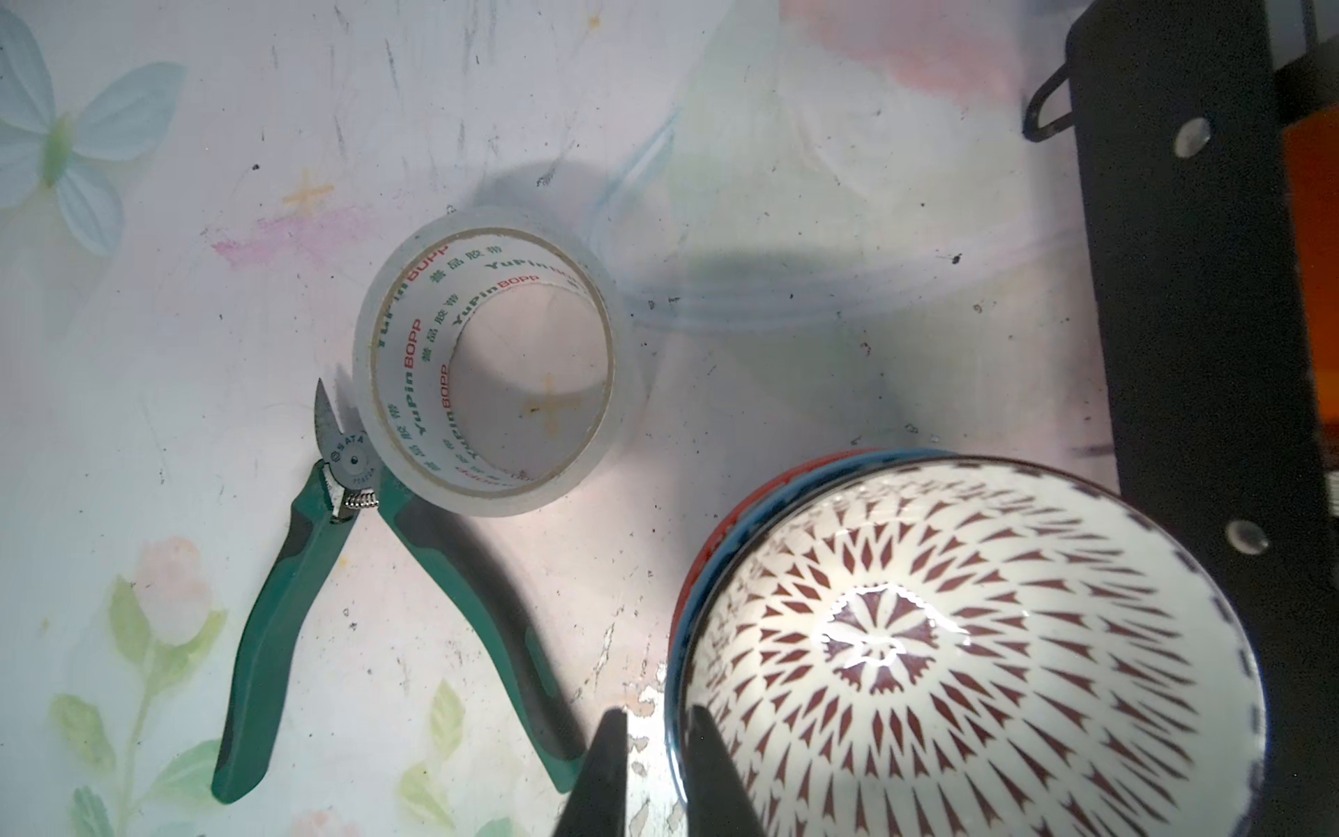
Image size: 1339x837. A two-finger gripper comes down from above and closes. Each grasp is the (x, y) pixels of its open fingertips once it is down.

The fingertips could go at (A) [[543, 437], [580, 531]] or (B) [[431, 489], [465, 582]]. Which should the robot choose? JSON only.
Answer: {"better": "A", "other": "finger_hits_object"}

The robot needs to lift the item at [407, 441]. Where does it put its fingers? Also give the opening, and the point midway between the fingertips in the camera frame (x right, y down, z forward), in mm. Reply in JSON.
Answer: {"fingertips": [[475, 527], [501, 442]], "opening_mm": 32, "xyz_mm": [-63, 10, 182]}

